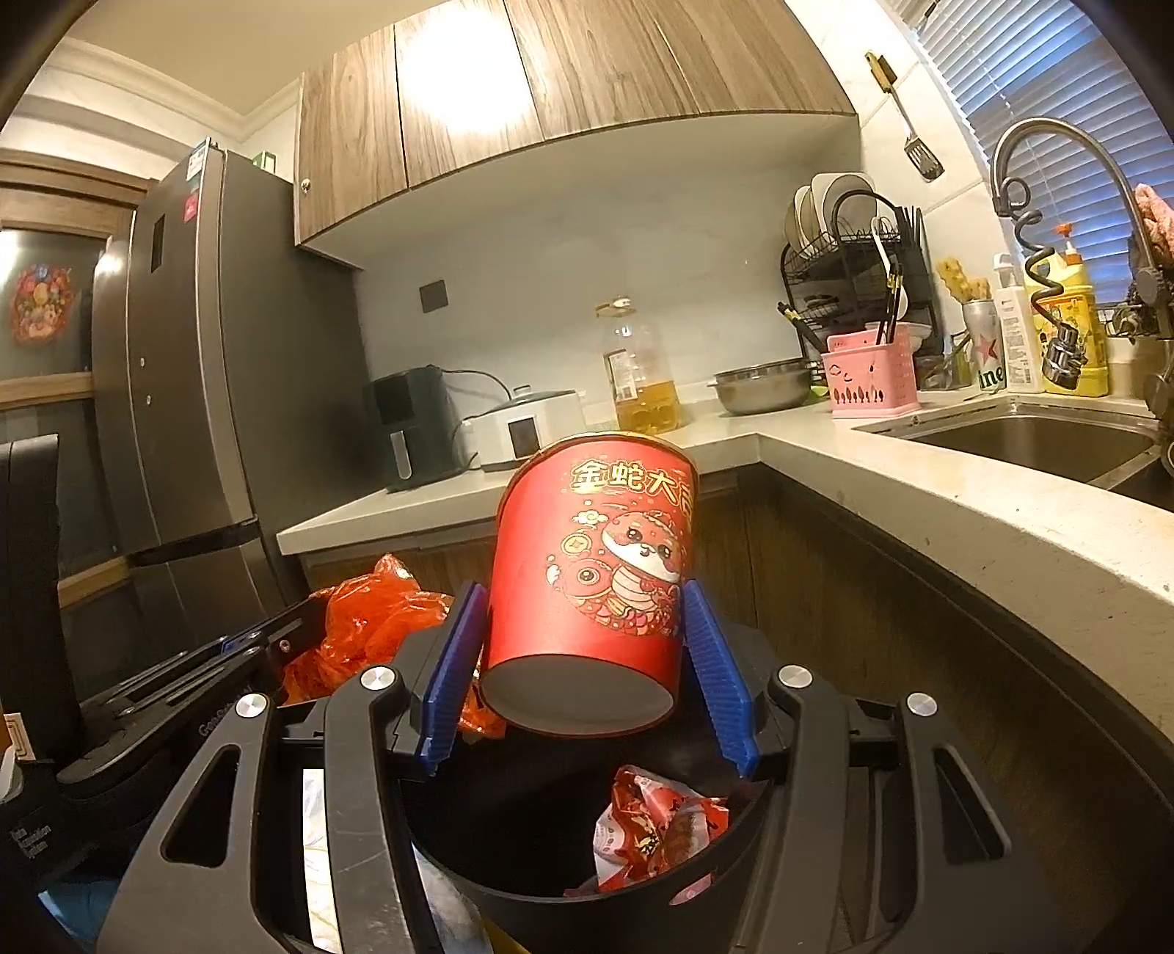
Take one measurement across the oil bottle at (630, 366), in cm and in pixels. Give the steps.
True size: about 14.7 cm
Opposite edges: (607, 372), (666, 359)
Size in the image = sqrt((666 - 607)^2 + (372 - 359)^2) = 60 px
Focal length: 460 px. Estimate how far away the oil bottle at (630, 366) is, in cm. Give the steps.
Depth = focal length * true size / size in the image = 460 * 14.7 / 60 = 112.7 cm
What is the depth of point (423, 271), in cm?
124.7
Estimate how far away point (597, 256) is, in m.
1.187
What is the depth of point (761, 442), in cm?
66.2
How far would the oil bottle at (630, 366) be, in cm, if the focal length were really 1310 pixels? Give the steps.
Depth = focal length * true size / size in the image = 1310 * 14.7 / 60 = 320.9 cm
